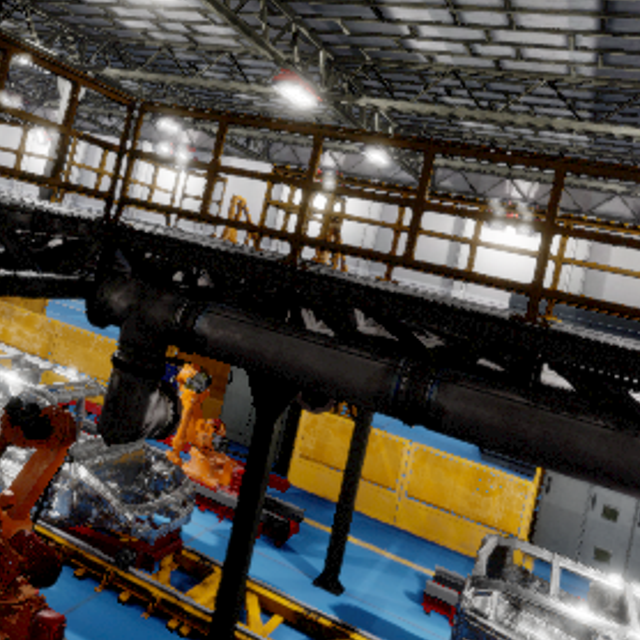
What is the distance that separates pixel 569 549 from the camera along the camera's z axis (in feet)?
48.6

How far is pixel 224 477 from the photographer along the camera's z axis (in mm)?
12318

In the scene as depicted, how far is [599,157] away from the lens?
24246 mm

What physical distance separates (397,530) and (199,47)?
40.7ft

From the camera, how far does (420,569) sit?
41.8 feet

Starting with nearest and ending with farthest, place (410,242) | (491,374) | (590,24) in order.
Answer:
(410,242) → (491,374) → (590,24)

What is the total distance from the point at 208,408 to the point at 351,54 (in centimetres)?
902

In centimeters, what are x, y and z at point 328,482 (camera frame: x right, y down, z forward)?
(-3, 286, 1473)

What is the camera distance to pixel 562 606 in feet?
25.0

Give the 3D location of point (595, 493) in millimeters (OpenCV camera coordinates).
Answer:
(4434, 2750, 14654)

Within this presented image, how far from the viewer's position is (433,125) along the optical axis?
24.2m

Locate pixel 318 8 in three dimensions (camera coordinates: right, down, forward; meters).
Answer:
(-0.03, -6.28, 14.27)

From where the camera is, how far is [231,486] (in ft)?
40.3

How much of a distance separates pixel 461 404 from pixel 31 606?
407cm

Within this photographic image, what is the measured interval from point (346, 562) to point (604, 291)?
2160cm

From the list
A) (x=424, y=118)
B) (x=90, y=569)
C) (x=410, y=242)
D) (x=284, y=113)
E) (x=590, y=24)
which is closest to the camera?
(x=410, y=242)

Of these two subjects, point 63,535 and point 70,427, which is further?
point 63,535

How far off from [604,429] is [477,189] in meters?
27.1

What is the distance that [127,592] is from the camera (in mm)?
8927

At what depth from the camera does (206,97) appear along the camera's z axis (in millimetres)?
26690

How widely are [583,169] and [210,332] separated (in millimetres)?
3265

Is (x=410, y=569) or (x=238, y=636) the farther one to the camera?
(x=410, y=569)

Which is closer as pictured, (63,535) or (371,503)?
(63,535)
